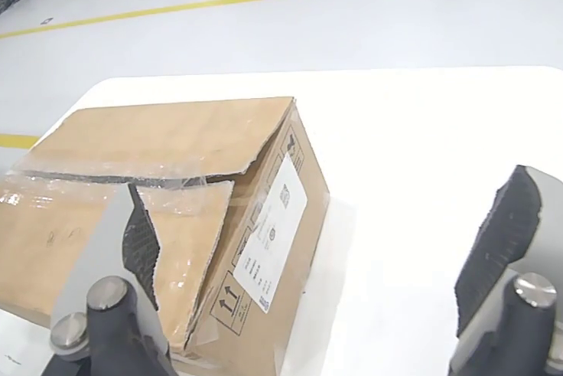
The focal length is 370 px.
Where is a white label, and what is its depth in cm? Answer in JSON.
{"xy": [264, 253], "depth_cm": 31.8}
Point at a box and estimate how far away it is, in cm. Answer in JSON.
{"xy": [230, 181], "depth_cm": 30.6}
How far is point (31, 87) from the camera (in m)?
2.472
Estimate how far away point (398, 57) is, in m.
1.709
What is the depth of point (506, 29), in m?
1.654
